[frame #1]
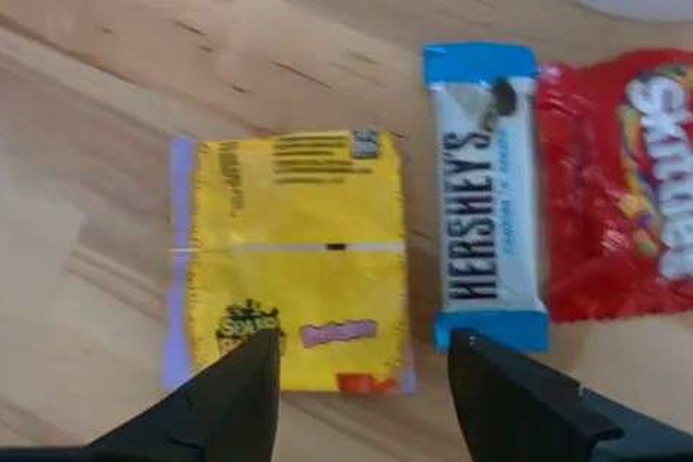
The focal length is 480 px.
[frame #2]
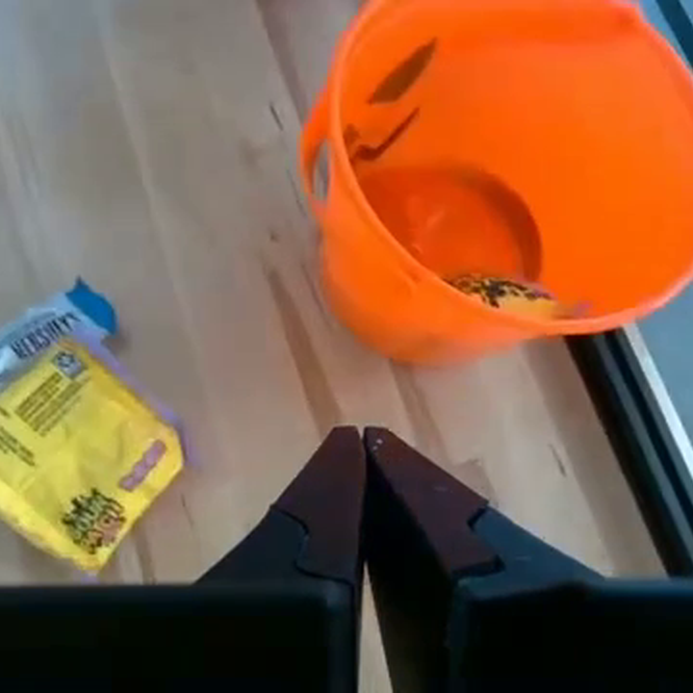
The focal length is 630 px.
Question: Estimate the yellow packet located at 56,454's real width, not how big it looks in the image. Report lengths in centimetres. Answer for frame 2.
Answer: 7.2 cm

